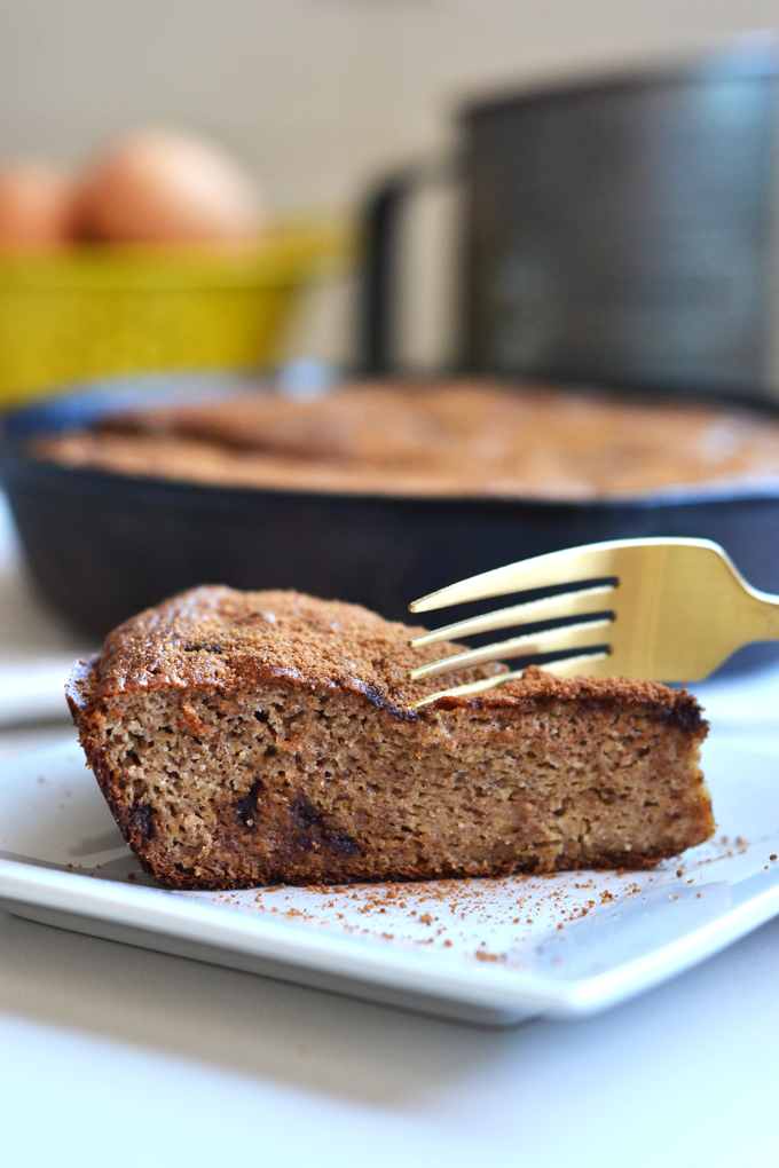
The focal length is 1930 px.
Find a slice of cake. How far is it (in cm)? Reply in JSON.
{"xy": [359, 755], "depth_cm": 29.7}
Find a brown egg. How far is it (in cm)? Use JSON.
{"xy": [168, 192], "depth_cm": 59.4}
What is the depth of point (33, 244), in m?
0.593
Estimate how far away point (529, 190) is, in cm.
56.4
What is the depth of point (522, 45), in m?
0.764
